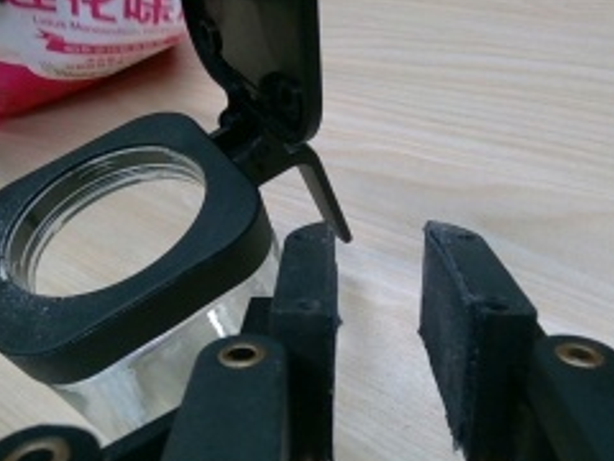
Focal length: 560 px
How far does the camera sit from the lid? Write absent for anything that's not in the picture.
roughly 13.6 centimetres

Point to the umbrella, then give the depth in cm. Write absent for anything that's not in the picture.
absent

Any bag in view? True or false?
true

